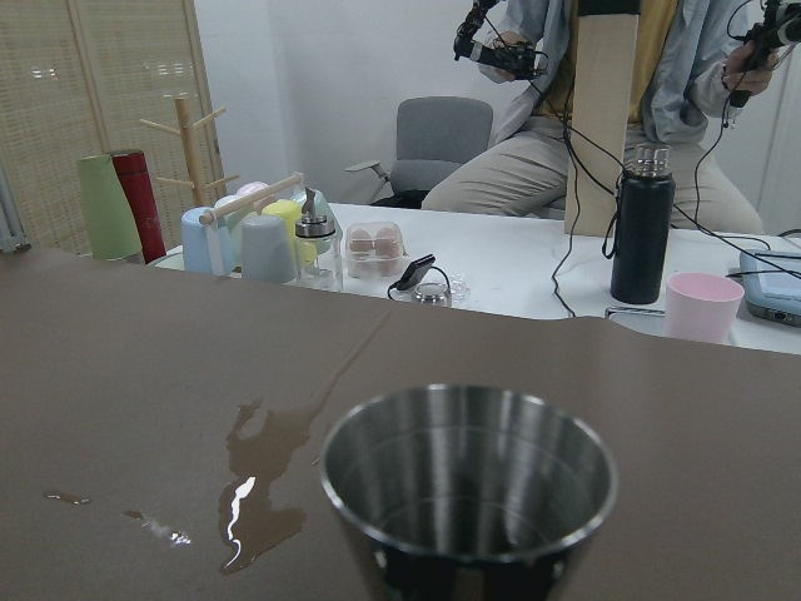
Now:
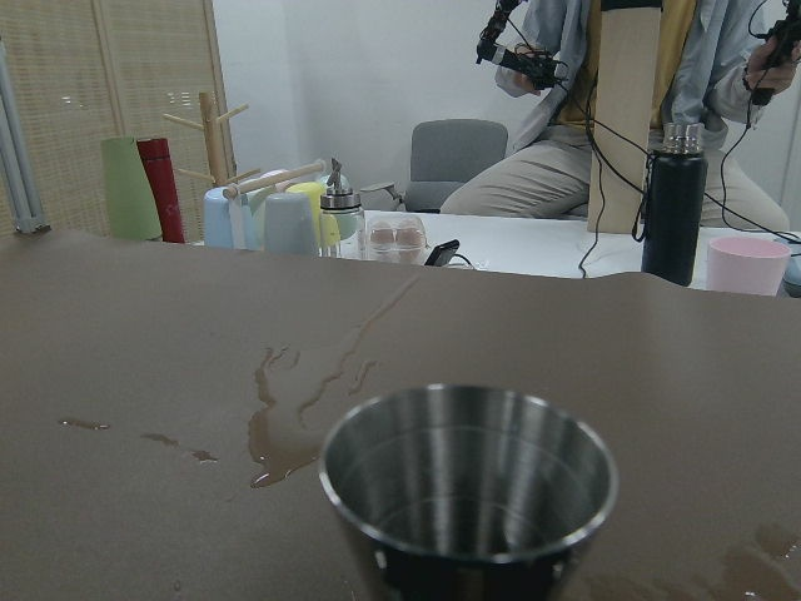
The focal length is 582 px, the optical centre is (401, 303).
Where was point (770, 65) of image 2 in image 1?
[748, 68]
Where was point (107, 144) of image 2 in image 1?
[83, 164]
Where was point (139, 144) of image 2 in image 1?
[116, 161]
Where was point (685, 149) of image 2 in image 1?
[653, 172]
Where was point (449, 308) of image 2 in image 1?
[415, 356]
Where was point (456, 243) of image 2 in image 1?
[431, 258]
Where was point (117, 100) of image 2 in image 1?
[94, 89]
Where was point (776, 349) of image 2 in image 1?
[714, 411]
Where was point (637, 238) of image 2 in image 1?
[607, 254]
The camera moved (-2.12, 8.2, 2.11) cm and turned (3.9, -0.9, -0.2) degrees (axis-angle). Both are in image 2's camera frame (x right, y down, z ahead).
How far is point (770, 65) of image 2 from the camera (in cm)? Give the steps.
Same point in image 1: (748, 68)
Lens distortion: small
Corrected for the turn = (748, 68) rotated by (-3.9, 0.9, 0.2) degrees = (752, 112)
Disparity in y = 112 − 65 = 47 px
Pixels from centre = 112 − 303 = -191 px
Depth = (focal length × move down − pixels from centre × move ahead) / disparity = (582 × 8.2 − (-191) × 2.11) / 47 = (4772.4 − (-403.01)) / 47 = 5175.41 / 47 = 110.1 cm
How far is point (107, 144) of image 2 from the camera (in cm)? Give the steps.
Same point in image 1: (83, 164)
Lens distortion: small
Corrected for the turn = (83, 164) rotated by (-3.9, 0.9, 0.2) degrees = (99, 205)
Disparity in y = 205 − 144 = 61 px
Pixels from centre = 205 − 303 = -98 px
Depth = (focal length × move down − pixels from centre × move ahead) / disparity = (582 × 8.2 − (-98) × 2.11) / 61 = (4772.4 − (-206.78)) / 61 = 4979.18 / 61 = 81.6 cm
